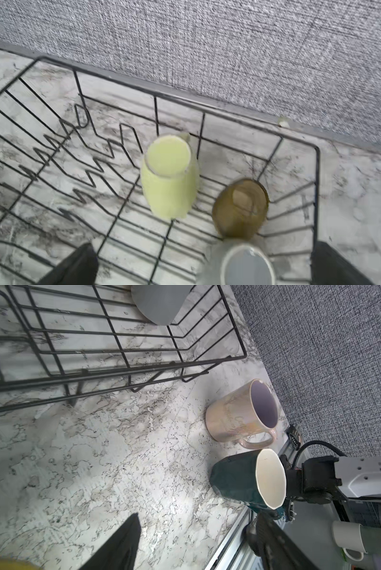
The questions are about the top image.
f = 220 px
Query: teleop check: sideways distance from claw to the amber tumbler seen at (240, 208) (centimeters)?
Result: Right 5 cm.
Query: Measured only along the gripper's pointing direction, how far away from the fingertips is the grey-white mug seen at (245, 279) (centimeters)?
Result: 6 cm.
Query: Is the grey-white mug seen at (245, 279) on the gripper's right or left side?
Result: Right.
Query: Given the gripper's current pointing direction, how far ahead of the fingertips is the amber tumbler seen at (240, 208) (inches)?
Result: 5 in.
